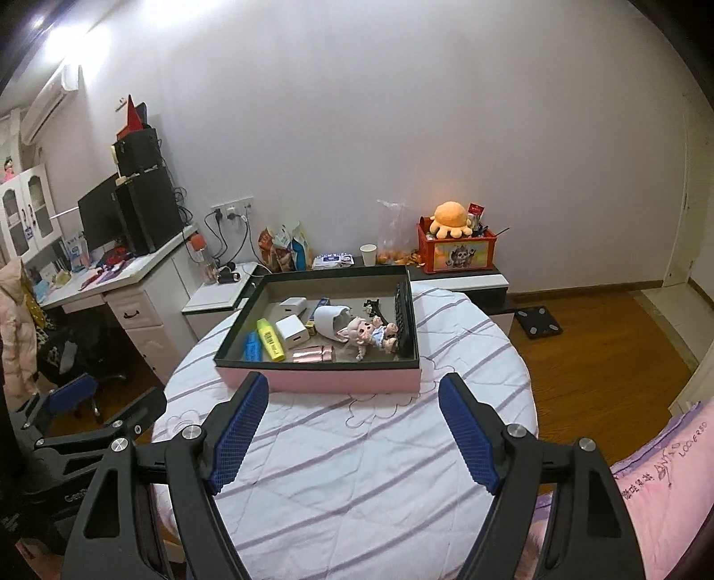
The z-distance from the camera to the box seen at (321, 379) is 34.1 cm.
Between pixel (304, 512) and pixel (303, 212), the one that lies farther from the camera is pixel (303, 212).
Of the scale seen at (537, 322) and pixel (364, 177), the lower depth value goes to pixel (364, 177).
